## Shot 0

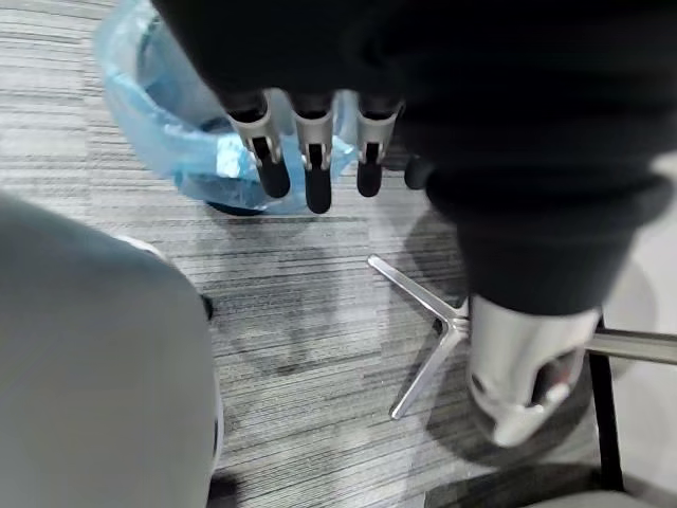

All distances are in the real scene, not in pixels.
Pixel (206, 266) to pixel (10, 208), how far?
About 0.426m
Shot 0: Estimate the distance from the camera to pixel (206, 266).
About 0.531m
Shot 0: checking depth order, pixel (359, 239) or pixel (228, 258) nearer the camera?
Pixel (228, 258)
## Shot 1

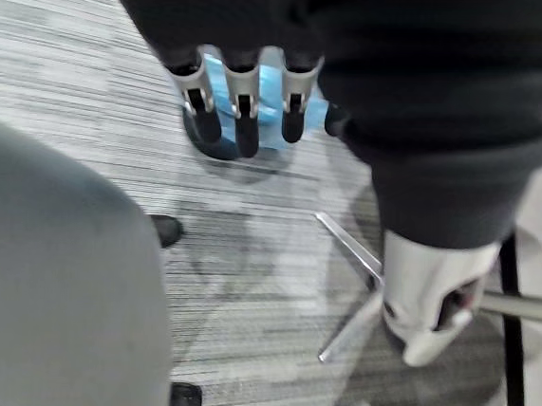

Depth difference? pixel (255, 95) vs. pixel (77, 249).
About 0.022m
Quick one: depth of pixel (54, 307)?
About 0.112m
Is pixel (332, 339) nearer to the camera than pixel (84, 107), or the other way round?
Pixel (84, 107)
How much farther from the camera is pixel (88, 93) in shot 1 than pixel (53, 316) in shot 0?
0.414m
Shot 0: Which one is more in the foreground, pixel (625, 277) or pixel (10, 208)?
Pixel (10, 208)
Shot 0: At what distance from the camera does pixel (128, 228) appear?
About 0.492m
